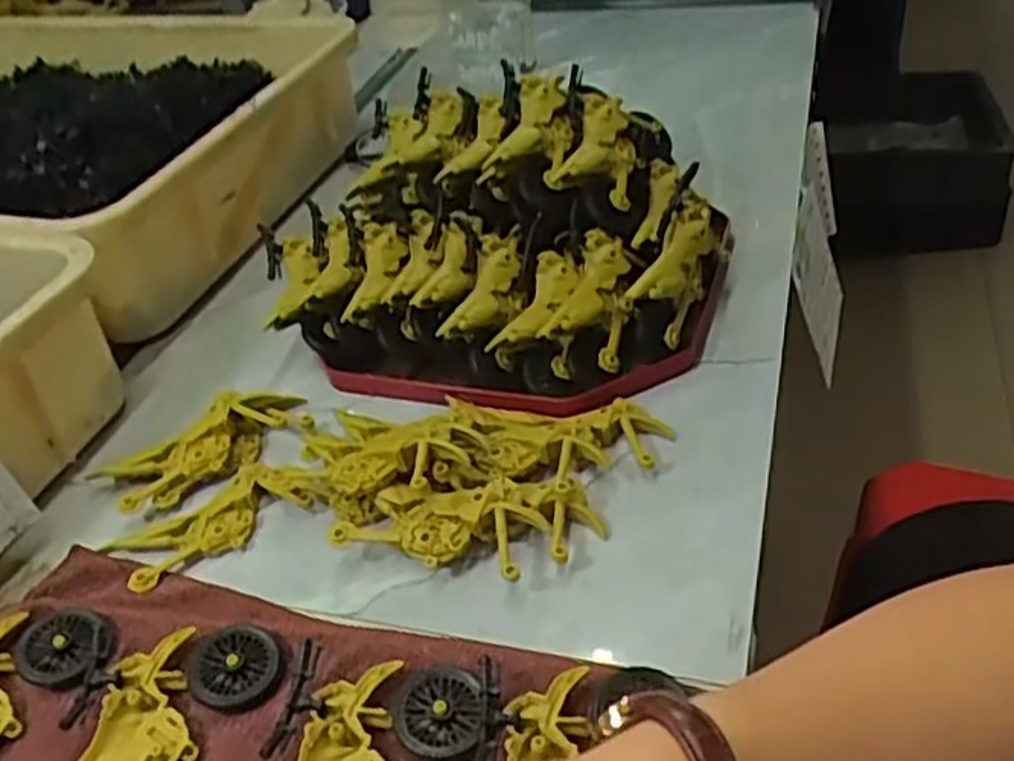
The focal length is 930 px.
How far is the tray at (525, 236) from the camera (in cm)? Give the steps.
Endpoints: (262, 236), (730, 236)
True span: about 28.5 cm
Apparent span = 730 - 262 = 468 px
Distance from the camera = focal length * true span / apparent span = 930 * 28.5 / 468 = 56.6 cm
